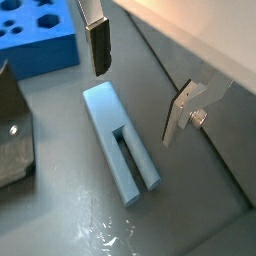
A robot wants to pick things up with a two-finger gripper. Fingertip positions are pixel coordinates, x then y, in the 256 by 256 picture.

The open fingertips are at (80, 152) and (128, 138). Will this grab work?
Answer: No

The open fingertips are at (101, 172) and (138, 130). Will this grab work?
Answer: Yes

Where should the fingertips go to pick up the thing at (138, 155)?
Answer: [[93, 150], [137, 125]]

